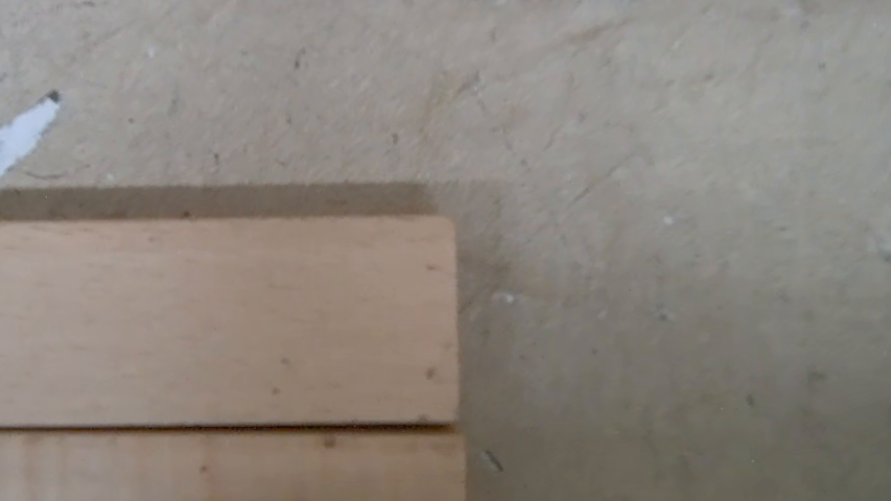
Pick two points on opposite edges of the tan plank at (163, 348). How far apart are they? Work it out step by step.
Actual span ≈ 2.4 cm
Opposite edges: (162, 222), (165, 426)
Apparent span = sqrt((165 - 162)^2 + (426 - 222)^2) = 204 px
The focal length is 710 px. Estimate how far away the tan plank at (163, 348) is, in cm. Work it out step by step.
Depth = focal length * actual span / apparent span = 710 * 2.4 / 204 = 8.4 cm
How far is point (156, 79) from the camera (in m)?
0.108
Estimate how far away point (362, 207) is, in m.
0.105
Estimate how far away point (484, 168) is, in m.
0.105
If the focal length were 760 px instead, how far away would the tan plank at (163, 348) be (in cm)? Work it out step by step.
Depth = focal length * actual span / apparent span = 760 * 2.4 / 204 = 8.9 cm
